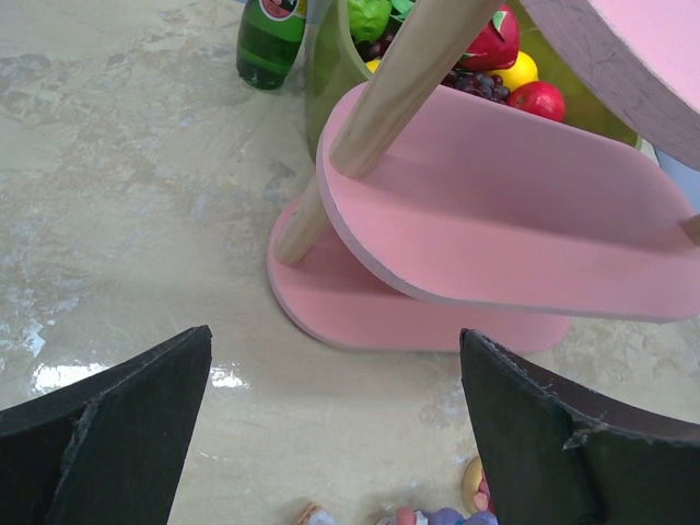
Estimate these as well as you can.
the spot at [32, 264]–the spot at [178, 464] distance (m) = 0.324
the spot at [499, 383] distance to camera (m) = 0.108
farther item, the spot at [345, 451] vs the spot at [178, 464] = spot at [345, 451]
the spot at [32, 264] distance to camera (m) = 0.352
